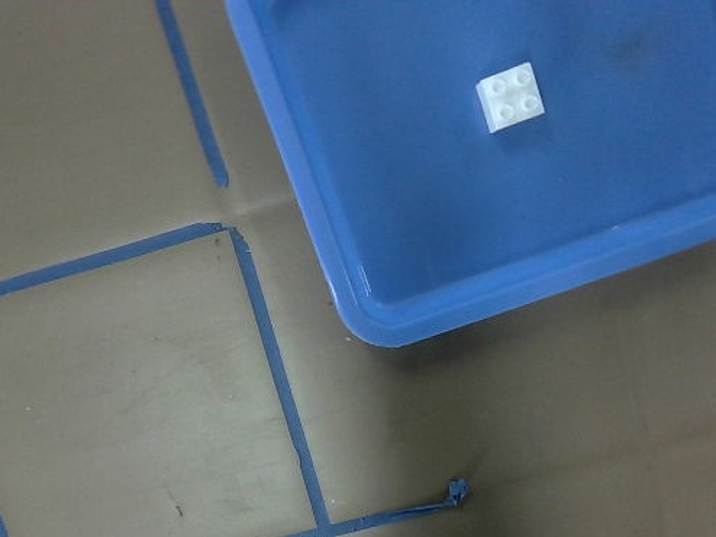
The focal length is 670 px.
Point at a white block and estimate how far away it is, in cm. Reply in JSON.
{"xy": [509, 94], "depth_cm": 42.0}
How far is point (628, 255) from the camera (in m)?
0.43
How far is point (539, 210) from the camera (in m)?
0.45
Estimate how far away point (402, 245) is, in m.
0.46
